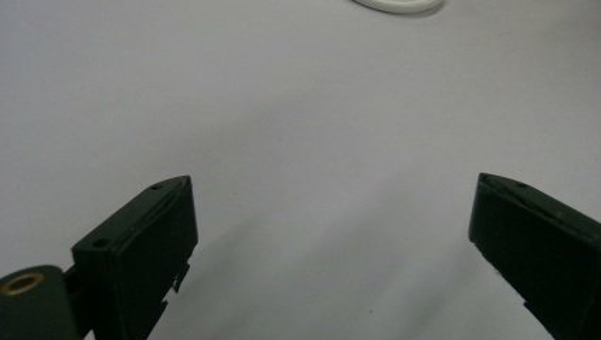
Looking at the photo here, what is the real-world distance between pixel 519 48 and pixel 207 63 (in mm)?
196

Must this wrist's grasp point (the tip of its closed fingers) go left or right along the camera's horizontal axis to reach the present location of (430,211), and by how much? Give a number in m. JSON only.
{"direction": "right", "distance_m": 0.046}

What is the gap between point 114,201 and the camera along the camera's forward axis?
0.127 meters

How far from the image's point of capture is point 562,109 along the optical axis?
16.9 cm

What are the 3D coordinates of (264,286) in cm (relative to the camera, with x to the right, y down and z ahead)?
(-1.3, 4.3, 11.2)

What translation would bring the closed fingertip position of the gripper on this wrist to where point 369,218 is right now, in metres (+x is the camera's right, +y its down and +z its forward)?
(0.019, 0.013, 0.015)

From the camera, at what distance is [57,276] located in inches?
2.11

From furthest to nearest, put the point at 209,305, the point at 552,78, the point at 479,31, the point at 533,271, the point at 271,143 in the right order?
1. the point at 479,31
2. the point at 552,78
3. the point at 271,143
4. the point at 209,305
5. the point at 533,271

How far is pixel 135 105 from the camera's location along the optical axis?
15.4cm

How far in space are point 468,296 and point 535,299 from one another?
0.046m

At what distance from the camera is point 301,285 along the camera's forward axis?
0.113 meters

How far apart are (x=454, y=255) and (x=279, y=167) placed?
0.265 ft

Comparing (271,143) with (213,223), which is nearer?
(213,223)

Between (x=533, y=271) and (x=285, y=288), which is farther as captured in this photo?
(x=285, y=288)

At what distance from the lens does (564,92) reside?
0.177m

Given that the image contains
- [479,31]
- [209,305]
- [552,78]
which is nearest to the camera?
[209,305]

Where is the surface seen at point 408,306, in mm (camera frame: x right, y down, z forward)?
(39, 49, 111)

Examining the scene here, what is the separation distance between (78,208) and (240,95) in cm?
8.9

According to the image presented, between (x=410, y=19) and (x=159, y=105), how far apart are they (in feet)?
0.558

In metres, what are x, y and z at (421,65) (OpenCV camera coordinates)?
(0.072, -0.062, 0.182)

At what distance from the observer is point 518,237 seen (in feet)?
0.246

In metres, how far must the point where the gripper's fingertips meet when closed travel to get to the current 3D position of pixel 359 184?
0.029

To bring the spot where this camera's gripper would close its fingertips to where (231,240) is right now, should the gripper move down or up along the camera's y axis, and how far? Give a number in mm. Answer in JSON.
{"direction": "down", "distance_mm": 20}

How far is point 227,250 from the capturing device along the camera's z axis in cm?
11.9

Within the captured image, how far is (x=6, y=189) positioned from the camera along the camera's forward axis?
127 millimetres

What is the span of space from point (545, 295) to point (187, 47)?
7.58 inches
